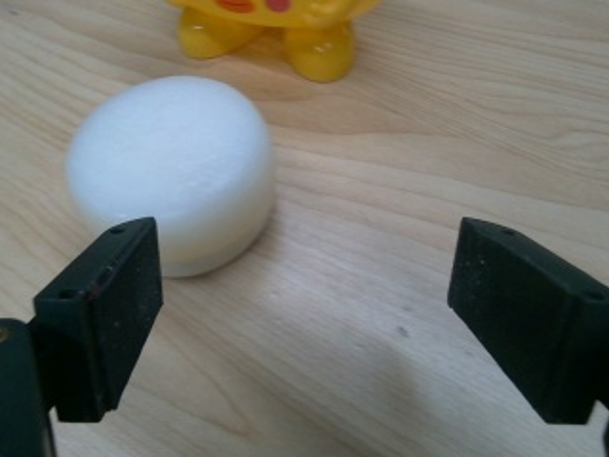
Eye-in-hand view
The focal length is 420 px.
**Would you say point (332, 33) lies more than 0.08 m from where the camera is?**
yep

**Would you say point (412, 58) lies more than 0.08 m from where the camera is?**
yep

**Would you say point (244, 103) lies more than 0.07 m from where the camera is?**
yep

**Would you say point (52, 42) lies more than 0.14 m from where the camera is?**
yep

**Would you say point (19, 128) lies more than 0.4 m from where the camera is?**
nope

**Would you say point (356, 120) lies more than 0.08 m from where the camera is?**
yep

